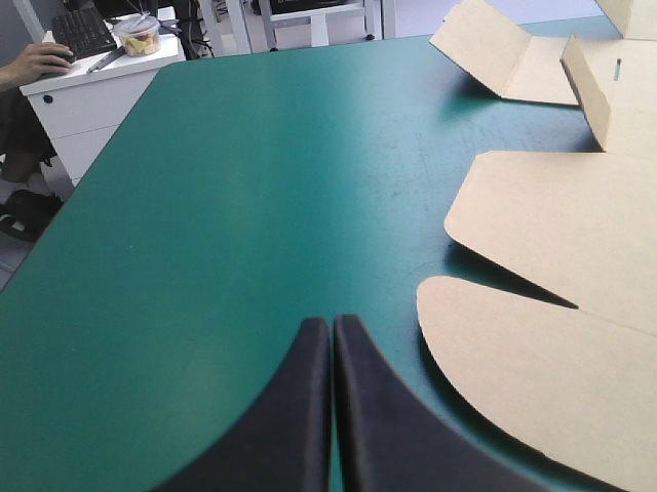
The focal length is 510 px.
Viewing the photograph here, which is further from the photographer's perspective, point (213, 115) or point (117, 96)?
point (117, 96)

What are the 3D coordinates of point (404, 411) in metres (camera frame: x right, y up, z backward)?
(0.012, -0.029, -0.077)

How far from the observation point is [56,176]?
5.944 feet

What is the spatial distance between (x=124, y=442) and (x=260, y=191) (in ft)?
0.804

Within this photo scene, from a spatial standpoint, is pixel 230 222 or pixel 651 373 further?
pixel 230 222

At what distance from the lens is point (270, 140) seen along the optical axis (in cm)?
54.9

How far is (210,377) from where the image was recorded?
12.60 inches

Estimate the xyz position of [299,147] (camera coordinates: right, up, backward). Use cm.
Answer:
(-2.6, 7.8, -53.1)

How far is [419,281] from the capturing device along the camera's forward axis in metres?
0.361

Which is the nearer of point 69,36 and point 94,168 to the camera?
point 94,168

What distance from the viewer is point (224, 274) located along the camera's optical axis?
1.288 feet

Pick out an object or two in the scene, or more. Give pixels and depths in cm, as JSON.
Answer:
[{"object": "box", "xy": [566, 256], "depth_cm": 36.2}]

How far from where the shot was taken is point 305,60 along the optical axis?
71.4 cm

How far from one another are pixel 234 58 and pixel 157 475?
1.996ft

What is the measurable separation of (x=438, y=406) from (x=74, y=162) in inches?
58.13

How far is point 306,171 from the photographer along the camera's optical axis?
0.493 m

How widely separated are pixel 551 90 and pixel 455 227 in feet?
0.849

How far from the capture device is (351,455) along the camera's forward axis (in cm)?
6.9
